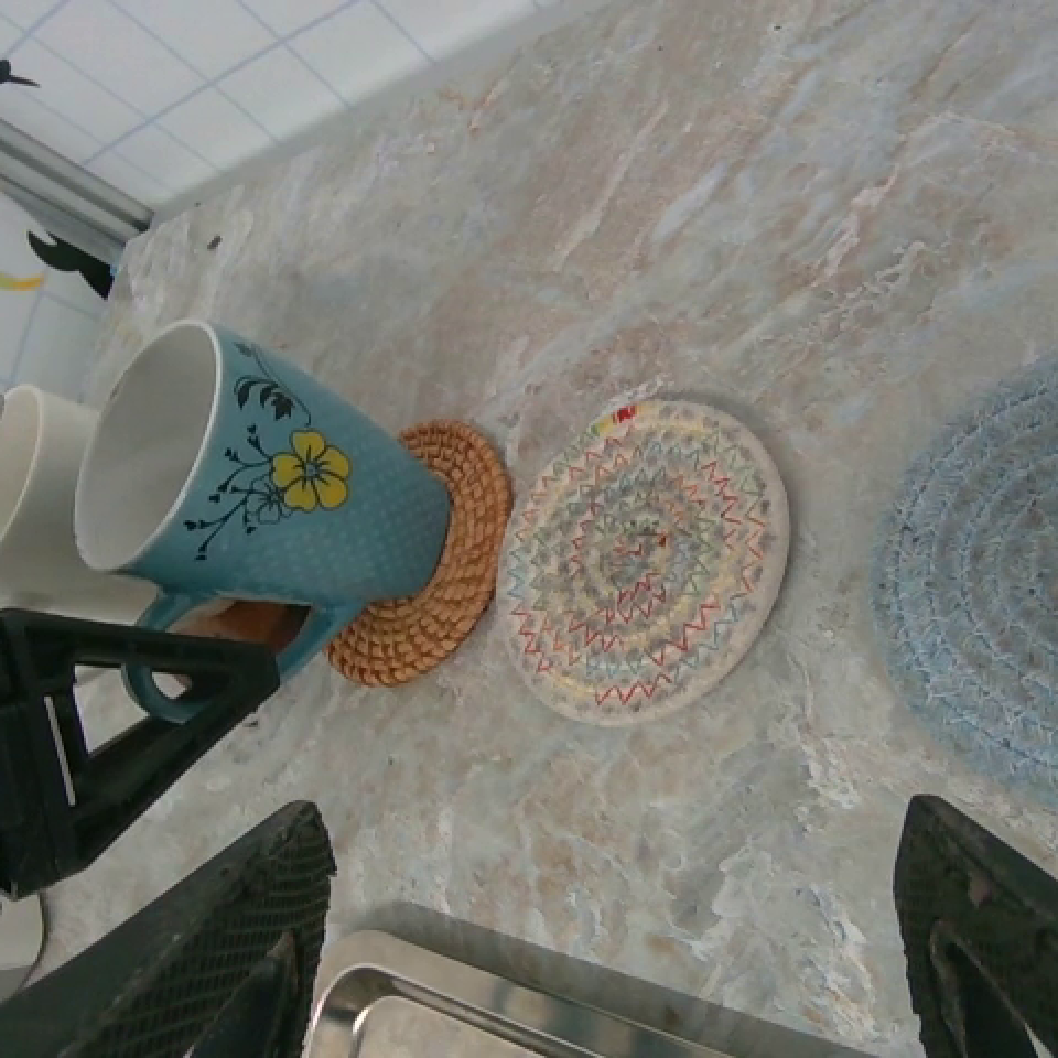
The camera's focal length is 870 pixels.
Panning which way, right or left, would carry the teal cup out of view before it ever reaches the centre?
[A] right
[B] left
[A] right
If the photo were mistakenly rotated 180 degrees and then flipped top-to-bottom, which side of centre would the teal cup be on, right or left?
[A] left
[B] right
[B] right
